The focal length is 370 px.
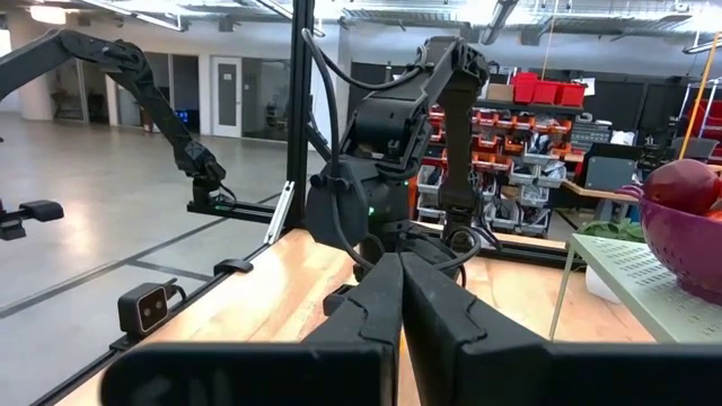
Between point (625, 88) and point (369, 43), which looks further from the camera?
point (369, 43)

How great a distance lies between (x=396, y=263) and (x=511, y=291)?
1.927ft

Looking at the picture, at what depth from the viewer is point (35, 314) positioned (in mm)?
1735

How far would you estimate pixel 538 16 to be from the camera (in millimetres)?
4362

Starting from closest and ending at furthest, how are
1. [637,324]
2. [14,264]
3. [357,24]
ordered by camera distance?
[637,324], [14,264], [357,24]

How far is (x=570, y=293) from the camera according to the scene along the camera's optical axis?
62.2 centimetres

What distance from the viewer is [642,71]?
4.130m

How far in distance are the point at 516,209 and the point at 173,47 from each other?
192.01 inches

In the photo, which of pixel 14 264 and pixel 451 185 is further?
pixel 14 264

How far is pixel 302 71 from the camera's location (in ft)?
2.462

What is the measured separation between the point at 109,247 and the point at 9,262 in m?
0.503

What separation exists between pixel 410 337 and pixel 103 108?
622.4cm

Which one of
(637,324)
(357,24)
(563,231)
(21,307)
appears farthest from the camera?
(357,24)

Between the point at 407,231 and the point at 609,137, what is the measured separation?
3.903 m

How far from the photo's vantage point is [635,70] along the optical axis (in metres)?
4.147

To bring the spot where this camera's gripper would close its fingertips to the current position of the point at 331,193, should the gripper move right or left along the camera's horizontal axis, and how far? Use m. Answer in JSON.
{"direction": "left", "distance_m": 0.036}

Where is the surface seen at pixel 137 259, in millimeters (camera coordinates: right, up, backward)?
(-1468, -357, -2363)

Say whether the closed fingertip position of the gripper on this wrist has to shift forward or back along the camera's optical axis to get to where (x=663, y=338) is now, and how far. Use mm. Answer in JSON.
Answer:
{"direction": "forward", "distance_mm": 134}

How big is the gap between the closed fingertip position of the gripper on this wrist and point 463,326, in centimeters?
4.7

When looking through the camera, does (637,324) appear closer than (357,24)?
Yes

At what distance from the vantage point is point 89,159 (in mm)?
4771

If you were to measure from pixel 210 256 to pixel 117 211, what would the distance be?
135.7 centimetres

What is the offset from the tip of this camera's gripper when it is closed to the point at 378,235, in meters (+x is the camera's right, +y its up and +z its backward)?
(0.006, -0.012, -0.262)

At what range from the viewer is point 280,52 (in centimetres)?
486.3

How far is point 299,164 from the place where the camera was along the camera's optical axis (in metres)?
0.798

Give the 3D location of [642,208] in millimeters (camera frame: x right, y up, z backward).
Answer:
(244, -2, -314)

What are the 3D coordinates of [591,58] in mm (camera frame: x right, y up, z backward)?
(2704, 1734, -4255)
